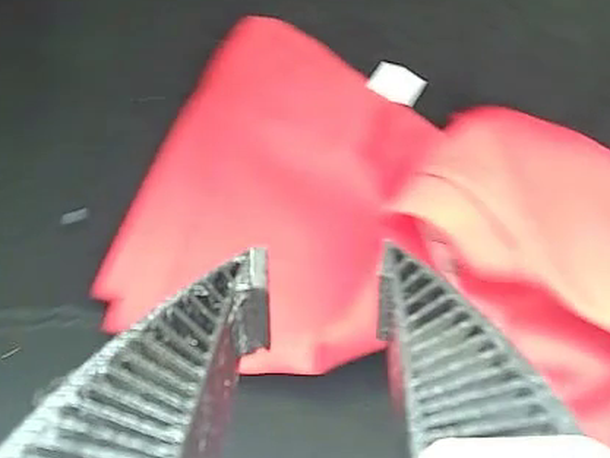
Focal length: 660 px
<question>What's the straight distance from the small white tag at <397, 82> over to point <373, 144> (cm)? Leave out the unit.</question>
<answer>3.4</answer>
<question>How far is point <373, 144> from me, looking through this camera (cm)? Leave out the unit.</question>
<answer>33.3</answer>
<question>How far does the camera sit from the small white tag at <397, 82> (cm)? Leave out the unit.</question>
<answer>33.4</answer>
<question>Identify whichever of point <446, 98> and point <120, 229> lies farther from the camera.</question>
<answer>point <120, 229></answer>
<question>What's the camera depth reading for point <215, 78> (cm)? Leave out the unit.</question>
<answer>36.2</answer>
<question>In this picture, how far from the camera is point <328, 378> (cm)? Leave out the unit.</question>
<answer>34.2</answer>
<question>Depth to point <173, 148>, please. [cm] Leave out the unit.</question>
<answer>36.6</answer>
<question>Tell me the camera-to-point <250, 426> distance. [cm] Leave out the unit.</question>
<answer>35.0</answer>
